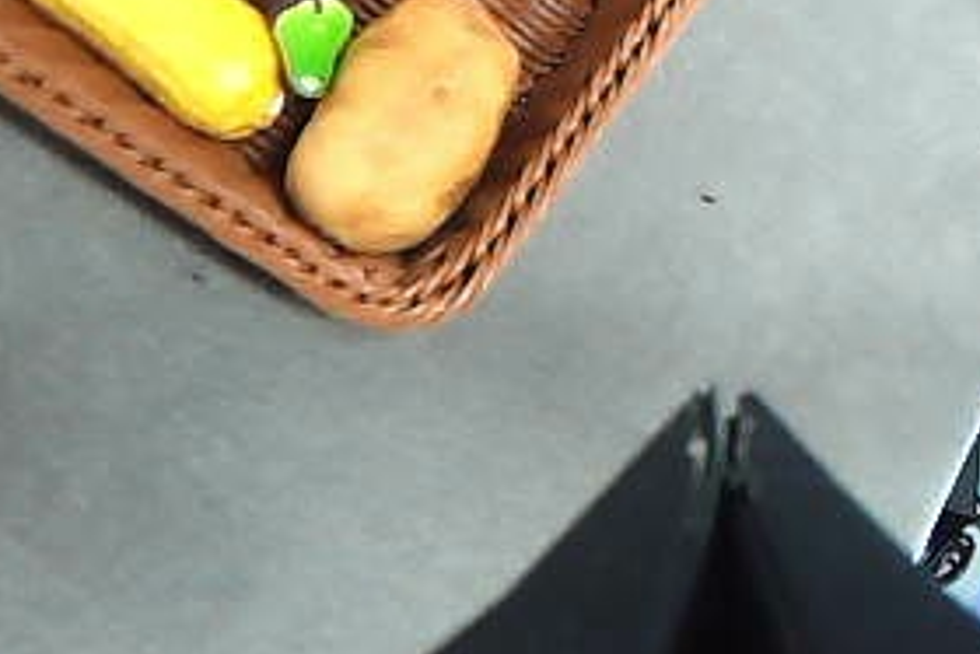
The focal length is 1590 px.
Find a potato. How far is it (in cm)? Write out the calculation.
Position in the image: (404, 127)
Edges: (334, 81), (481, 163)
Apparent span = sqrt((481 - 334)^2 + (163 - 81)^2) = 168 px
Actual span ≈ 5.4 cm
Distance from the camera = focal length * actual span / apparent span = 1590 * 5.4 / 168 = 51.1 cm
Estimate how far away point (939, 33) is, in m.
0.662
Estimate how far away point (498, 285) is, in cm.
55.7
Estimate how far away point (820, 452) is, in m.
0.559
